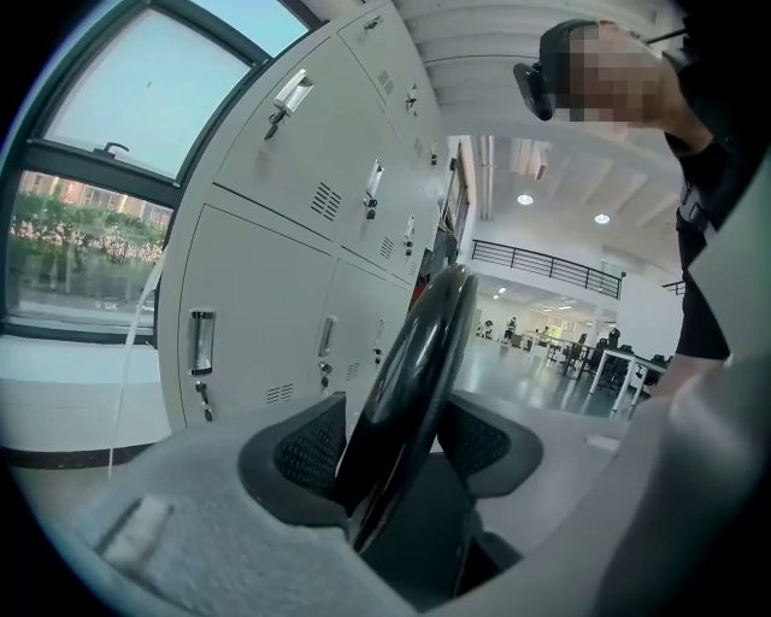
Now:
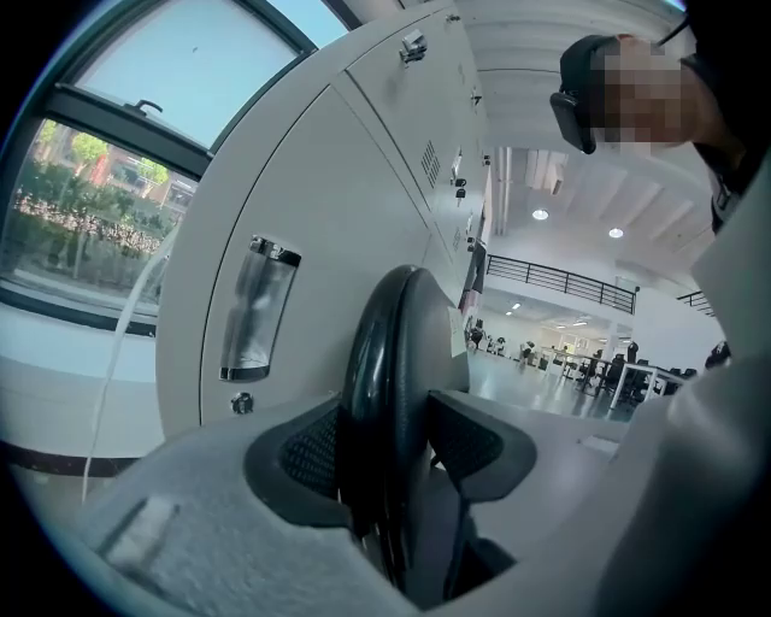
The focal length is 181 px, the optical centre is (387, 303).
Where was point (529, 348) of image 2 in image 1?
[511, 329]
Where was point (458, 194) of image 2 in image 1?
[369, 215]
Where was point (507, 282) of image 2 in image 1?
[492, 267]
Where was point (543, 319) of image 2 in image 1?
[530, 303]
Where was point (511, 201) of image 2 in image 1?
[495, 186]
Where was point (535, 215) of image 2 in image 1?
[520, 199]
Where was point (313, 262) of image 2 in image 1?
[224, 312]
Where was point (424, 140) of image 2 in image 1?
[312, 186]
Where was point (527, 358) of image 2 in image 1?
[510, 339]
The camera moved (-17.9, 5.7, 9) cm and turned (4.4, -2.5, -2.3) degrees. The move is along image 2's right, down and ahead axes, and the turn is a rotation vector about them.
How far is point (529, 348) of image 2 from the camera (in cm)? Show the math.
In image 1: (511, 329)
Lens distortion: too large to triangulate
Depth: about 573.2 cm
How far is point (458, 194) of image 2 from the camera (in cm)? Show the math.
In image 1: (369, 215)
Lens distortion: too large to triangulate
Depth: about 36.0 cm
